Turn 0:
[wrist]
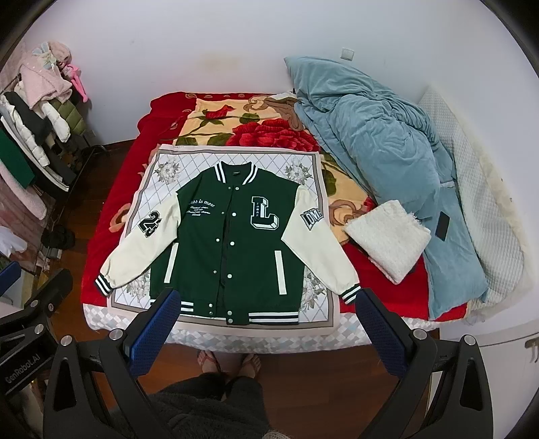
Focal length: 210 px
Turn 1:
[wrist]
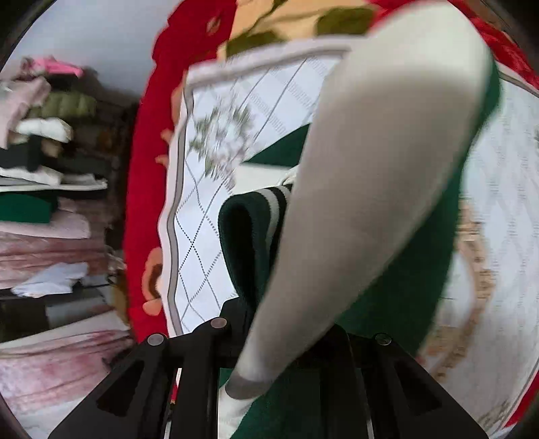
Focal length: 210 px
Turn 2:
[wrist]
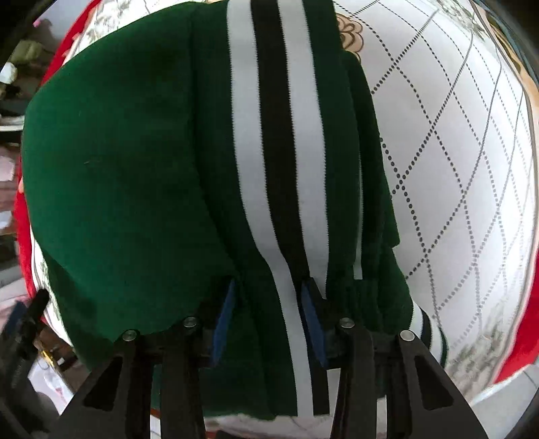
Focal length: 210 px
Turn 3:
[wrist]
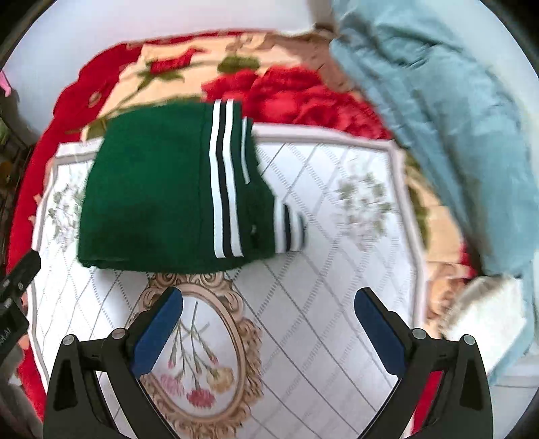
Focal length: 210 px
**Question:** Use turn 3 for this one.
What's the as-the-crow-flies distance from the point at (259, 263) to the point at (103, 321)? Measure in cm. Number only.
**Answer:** 32.5

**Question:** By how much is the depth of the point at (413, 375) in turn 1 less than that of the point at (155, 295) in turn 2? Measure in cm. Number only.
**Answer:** 5.3

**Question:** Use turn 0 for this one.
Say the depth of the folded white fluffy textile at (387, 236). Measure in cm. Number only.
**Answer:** 70.0

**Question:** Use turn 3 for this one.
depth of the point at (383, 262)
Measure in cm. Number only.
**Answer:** 35.4

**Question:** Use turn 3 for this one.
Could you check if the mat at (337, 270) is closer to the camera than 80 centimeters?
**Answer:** Yes

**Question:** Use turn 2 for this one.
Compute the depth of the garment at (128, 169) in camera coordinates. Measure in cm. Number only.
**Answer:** 8.6

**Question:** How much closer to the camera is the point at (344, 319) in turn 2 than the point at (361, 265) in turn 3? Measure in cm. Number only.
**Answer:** 27.4

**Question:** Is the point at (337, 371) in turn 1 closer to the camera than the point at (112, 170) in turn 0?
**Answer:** Yes

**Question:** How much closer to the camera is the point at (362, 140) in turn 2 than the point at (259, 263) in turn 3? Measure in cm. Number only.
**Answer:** 23.2

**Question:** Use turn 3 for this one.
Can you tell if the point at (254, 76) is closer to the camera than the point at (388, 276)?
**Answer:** No

